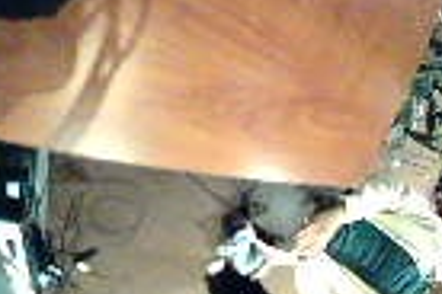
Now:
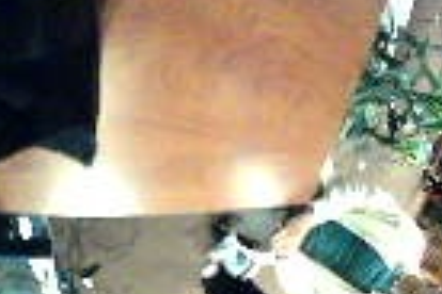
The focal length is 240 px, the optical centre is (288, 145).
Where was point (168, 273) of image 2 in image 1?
[171, 265]
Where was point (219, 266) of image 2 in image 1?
[226, 264]
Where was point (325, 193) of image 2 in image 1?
[356, 189]
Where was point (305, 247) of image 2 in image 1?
[332, 247]
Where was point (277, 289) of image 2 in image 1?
[287, 292]
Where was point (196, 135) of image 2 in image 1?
[257, 53]
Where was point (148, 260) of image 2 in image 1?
[151, 249]
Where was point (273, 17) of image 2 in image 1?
out of view
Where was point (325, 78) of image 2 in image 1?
[400, 31]
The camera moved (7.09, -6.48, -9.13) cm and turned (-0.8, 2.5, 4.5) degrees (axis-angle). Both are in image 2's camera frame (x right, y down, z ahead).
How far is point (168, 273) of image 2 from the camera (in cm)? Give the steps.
Match in image 1: (171, 265)
Lens distortion: too large to triangulate
Depth by eye ≈ 125.8 cm
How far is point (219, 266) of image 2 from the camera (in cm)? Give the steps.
Match in image 1: (226, 264)
Lens distortion: too large to triangulate
Depth by eye ≈ 151.6 cm
